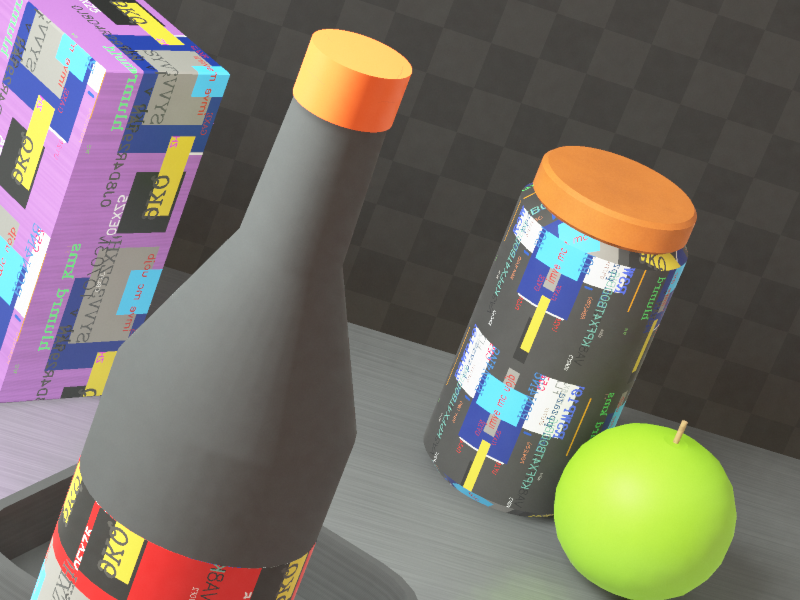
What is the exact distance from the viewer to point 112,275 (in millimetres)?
1194

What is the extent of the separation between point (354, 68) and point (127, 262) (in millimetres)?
407

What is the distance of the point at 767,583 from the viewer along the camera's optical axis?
1289mm

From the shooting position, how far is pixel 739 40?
1386 mm

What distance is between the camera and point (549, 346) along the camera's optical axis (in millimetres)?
1223

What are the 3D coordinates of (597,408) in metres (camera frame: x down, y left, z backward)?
(0.047, -0.085, -1.241)

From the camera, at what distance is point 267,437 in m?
0.831

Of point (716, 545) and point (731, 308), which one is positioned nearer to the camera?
point (716, 545)

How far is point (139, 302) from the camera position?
1.213 metres

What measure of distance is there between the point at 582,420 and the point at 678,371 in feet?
0.761

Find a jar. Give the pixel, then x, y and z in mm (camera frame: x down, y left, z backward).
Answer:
(559, 326), at (11, -67, -1218)

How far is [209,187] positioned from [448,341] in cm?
14.5

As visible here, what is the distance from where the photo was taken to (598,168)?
1238mm

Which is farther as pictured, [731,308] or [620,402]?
[731,308]

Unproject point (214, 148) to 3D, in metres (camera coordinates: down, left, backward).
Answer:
(-0.074, 0.090, -1.405)

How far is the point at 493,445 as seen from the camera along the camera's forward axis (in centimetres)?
124.5

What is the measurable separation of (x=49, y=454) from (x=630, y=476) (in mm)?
239

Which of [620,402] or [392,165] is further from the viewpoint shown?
[392,165]
